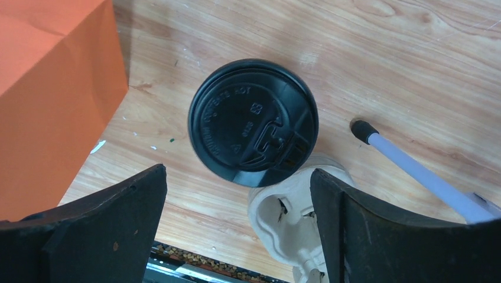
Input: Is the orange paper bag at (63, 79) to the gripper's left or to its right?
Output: left
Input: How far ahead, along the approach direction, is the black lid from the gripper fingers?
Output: 3.4 cm
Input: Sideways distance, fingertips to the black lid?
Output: 0.9 cm to the right
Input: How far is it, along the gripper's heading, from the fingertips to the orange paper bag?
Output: 5.8 cm
